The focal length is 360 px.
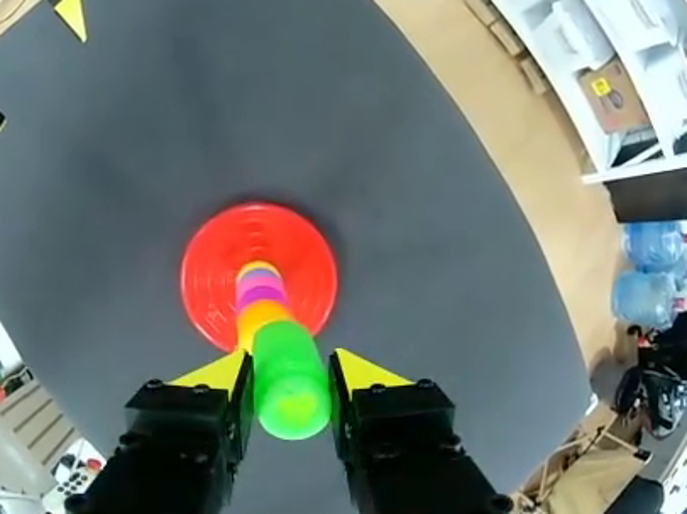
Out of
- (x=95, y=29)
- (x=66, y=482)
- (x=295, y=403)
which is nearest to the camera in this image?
(x=295, y=403)

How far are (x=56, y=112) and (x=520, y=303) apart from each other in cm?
68.6

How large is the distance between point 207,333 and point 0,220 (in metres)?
0.320

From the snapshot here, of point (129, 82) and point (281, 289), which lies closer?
point (281, 289)

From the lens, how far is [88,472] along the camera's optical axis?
403mm

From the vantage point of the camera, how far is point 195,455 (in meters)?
0.066

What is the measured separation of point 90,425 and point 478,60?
164.9 centimetres

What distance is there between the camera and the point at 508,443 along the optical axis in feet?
1.654

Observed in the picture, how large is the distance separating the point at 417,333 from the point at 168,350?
0.302 metres

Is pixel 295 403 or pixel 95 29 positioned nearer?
pixel 295 403

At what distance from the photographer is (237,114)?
37.3cm

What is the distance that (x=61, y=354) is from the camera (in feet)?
1.089

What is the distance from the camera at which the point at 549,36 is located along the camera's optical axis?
3.483 feet

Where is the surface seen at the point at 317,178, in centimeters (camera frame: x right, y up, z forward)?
(-2.9, 8.9, 40.1)

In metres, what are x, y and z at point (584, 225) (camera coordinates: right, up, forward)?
(1.165, 0.120, 1.433)

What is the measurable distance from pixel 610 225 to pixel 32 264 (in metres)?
2.135

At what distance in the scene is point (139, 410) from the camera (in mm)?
71

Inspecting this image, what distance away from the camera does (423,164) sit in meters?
0.432

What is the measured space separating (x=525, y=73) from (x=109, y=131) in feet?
5.317

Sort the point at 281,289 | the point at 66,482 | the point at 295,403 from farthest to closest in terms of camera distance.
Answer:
the point at 66,482, the point at 281,289, the point at 295,403

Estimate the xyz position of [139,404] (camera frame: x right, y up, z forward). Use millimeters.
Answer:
(-49, -38, 73)

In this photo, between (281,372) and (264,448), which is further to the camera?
(264,448)

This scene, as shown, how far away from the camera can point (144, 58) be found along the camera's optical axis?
336mm
